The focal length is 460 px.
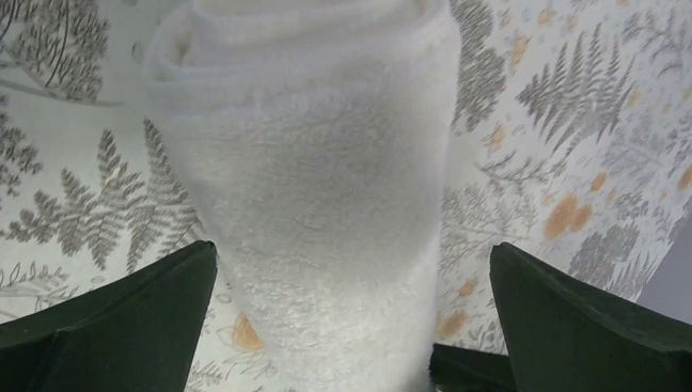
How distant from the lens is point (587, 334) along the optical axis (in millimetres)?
86

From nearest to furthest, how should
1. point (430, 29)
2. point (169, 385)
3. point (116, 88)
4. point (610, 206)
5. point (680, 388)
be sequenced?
point (680, 388)
point (169, 385)
point (430, 29)
point (116, 88)
point (610, 206)

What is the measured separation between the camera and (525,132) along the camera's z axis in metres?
0.328

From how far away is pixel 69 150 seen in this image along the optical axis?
0.171 metres

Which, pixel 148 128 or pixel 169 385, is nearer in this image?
pixel 169 385

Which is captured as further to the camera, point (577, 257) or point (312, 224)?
point (577, 257)

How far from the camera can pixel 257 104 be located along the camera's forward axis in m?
0.133

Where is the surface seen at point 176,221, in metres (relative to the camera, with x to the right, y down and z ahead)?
(-0.075, 0.011, 0.207)

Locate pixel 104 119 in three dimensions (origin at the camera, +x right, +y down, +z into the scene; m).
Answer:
(-0.090, -0.029, 0.173)

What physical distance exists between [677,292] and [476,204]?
55.7cm

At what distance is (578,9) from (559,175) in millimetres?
139

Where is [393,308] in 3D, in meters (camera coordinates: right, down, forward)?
(0.019, 0.044, 0.180)

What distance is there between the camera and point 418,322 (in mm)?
192

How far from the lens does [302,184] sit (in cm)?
14.6

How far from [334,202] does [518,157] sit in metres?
0.230

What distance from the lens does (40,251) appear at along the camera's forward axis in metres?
0.181

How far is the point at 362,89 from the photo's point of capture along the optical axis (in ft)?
0.444

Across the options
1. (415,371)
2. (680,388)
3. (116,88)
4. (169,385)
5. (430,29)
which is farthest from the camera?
(415,371)

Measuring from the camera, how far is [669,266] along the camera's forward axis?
2.276 ft

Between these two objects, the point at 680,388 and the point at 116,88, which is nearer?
the point at 680,388

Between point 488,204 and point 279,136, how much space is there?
0.795ft

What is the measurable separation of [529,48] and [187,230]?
233 millimetres
